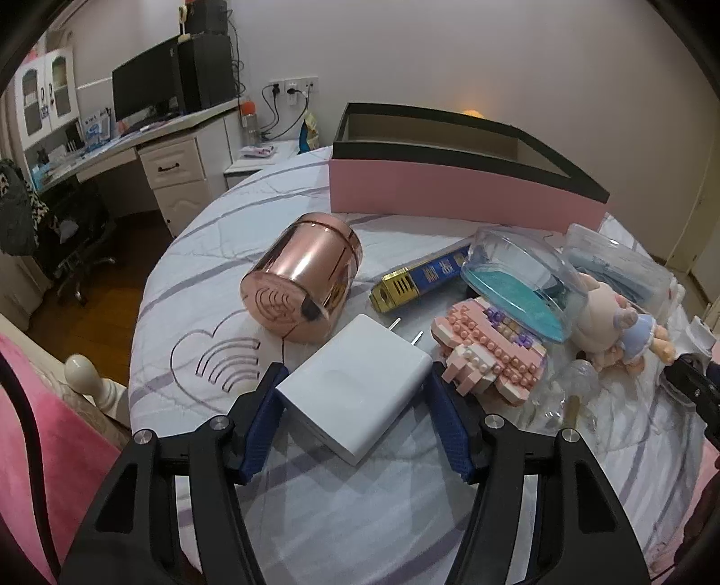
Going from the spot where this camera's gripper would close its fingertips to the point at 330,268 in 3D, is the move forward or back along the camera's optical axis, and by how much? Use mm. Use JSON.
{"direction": "back", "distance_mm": 18}

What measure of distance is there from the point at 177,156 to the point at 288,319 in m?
1.04

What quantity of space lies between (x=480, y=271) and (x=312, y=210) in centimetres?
13.8

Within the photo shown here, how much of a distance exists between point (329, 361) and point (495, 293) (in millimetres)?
77

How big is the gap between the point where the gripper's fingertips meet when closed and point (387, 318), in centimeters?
3.0

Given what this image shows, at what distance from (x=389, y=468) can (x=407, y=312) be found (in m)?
0.08

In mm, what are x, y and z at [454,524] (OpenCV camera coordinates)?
(36, 82, 69)

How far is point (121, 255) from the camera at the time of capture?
4.259 feet

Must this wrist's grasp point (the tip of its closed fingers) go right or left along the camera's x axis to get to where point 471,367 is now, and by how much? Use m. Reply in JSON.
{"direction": "right", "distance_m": 0.042}

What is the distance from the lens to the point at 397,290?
0.435ft

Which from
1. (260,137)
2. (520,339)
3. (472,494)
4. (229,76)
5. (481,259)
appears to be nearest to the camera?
(472,494)

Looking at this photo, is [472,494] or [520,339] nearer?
[472,494]

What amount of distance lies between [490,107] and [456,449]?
1501 millimetres

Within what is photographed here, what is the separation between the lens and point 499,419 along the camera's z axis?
7.1 cm

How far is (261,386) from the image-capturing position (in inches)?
3.67

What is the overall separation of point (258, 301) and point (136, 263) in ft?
5.50

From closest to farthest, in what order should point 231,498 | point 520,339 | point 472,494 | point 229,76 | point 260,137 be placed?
point 231,498, point 472,494, point 520,339, point 229,76, point 260,137

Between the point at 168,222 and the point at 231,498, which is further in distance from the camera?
the point at 168,222

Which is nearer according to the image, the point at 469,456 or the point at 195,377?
the point at 469,456

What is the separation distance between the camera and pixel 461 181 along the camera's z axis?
0.18m

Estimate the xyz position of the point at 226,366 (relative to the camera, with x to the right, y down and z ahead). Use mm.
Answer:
(-59, 32, 116)

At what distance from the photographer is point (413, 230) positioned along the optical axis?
0.19 meters

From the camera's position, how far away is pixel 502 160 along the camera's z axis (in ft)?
0.56

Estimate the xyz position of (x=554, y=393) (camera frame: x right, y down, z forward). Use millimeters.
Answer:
(99, 48, 103)

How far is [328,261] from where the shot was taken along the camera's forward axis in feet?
0.37

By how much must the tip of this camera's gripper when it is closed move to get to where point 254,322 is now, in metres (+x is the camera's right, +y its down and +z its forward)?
(-0.049, -0.022, 0.003)

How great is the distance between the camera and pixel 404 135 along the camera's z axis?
345 mm
